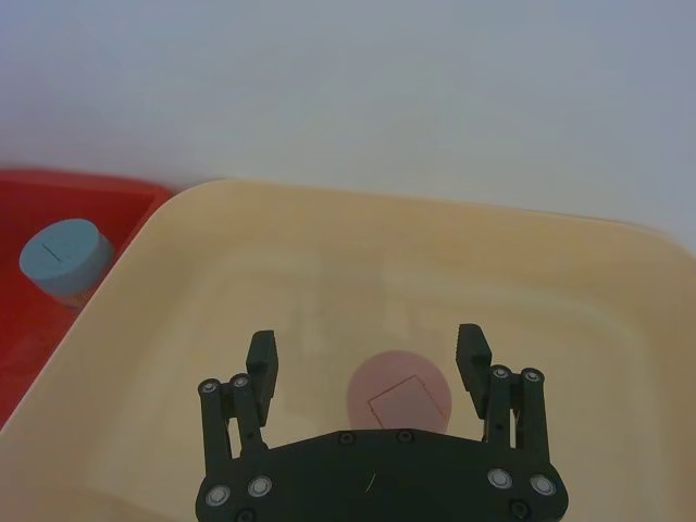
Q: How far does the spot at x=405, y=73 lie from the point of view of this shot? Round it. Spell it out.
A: nine inches
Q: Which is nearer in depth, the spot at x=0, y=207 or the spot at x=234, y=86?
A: the spot at x=234, y=86
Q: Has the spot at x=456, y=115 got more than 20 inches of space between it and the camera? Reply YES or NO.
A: NO
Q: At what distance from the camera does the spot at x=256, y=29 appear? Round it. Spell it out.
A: nine inches
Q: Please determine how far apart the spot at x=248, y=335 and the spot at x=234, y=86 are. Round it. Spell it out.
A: seven inches
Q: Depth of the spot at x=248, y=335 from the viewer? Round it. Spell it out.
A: twelve inches
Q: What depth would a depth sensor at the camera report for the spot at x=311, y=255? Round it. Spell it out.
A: thirteen inches
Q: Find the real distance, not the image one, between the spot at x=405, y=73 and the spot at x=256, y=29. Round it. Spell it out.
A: three inches
